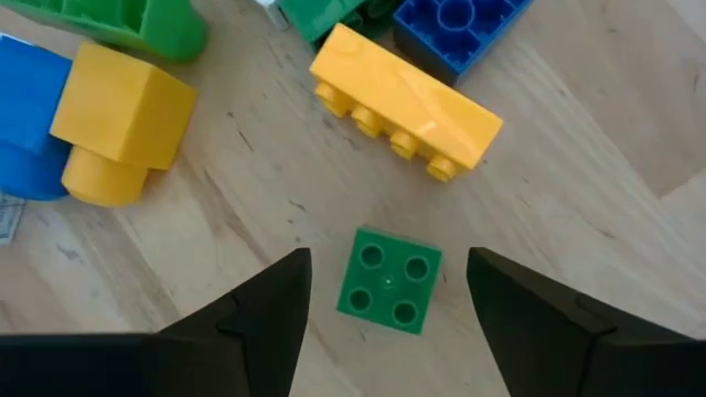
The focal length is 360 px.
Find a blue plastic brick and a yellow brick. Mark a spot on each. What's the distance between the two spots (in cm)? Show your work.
Blue plastic brick: at (35, 70), depth ≈ 13.1 cm
Yellow brick: at (439, 127), depth ≈ 11.4 cm
Offset in the image plane ≈ 14.8 cm
Depth offset = 13.1 - 11.4 = 1.7 cm
Distance = √(offset in the image plane² + depth offset²) = √(14.8² + 1.7²) = 14.9 cm
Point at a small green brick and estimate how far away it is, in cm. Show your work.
Location: (393, 264)
Opposite edges: (347, 268), (431, 292)
Span in pixels = √((431 - 347)² + (292 - 268)²) = 87 px
Real span ≈ 3.1 cm
Distance from the camera = focal length · real span / span in pixels = 360 · 3.1 / 87 = 12.8 cm
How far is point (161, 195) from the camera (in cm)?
15.8
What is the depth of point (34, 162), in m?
0.14
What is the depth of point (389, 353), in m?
0.14
